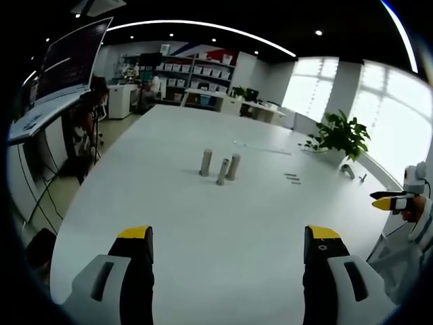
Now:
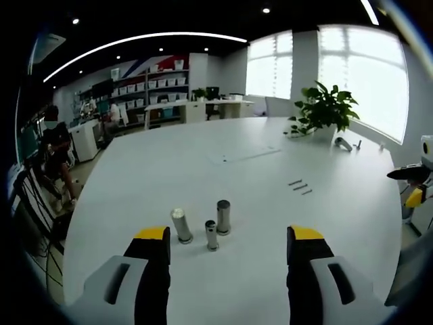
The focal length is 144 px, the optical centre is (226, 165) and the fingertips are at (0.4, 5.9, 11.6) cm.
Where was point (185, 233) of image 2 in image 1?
[206, 168]
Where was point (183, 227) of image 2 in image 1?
[208, 161]
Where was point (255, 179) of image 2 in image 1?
[262, 162]
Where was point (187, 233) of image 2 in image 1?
[207, 169]
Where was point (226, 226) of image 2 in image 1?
[232, 176]
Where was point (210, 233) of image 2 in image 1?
[223, 166]
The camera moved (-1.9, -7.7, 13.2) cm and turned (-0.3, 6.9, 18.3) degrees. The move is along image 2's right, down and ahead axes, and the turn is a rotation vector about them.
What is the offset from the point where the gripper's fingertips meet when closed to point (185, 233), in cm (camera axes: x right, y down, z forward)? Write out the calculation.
Same point in image 1: (206, 168)
Lens distortion: too large to triangulate
Depth by eye ≈ 19.4 cm
Right of the camera ≈ -6.2 cm
Down from the camera ≈ 10.3 cm
Offset = (right, down, depth) − fingertips = (-6.2, 10.3, 19.4) − (0.4, 5.9, 11.6) = (-6.6, 4.4, 7.8) cm
Between the fingers? no
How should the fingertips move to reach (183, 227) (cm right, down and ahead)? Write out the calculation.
Same point in image 1: (208, 161)
Lens distortion: too large to triangulate
Depth by eye ≈ 18.5 cm
Right of the camera ≈ -6.1 cm
Down from the camera ≈ 8.8 cm
Offset = (right, down, depth) − fingertips = (-6.1, 8.8, 18.5) − (0.4, 5.9, 11.6) = (-6.5, 2.9, 6.9) cm
Between the fingers? no
